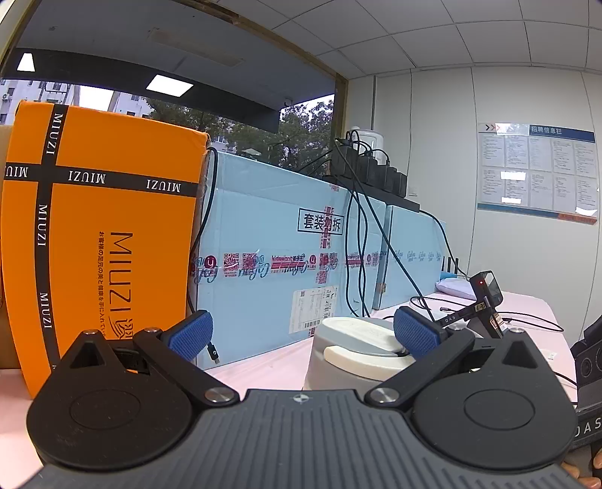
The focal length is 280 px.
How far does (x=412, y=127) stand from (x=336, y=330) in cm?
277.8

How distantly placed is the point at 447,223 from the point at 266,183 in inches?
88.73

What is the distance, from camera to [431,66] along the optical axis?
7.113 feet

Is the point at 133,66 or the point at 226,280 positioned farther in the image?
the point at 133,66

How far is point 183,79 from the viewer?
3.023 metres

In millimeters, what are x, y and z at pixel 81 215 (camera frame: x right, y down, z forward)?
(-191, -27, 189)

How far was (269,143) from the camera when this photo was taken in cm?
377.2

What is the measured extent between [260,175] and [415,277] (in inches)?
26.23

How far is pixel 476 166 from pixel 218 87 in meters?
3.355

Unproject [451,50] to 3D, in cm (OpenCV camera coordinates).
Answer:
(133.2, -174.7, 179.9)

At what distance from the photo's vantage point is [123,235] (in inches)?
8.77

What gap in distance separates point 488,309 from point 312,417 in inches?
21.91

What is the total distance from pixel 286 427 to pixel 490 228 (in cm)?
245.3

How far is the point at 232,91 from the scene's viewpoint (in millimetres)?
3468

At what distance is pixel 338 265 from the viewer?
0.537 metres

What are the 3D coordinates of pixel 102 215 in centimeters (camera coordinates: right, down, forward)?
(-17.7, -2.7, 20.4)

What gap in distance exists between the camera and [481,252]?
1.995m

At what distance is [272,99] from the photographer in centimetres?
367.8

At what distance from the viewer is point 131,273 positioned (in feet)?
0.771

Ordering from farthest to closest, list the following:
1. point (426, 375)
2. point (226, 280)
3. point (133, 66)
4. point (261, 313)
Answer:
point (133, 66)
point (261, 313)
point (226, 280)
point (426, 375)

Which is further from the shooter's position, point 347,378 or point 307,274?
point 307,274

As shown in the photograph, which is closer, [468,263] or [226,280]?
[226,280]

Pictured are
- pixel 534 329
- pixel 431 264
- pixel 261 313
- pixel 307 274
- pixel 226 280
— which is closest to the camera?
pixel 226 280
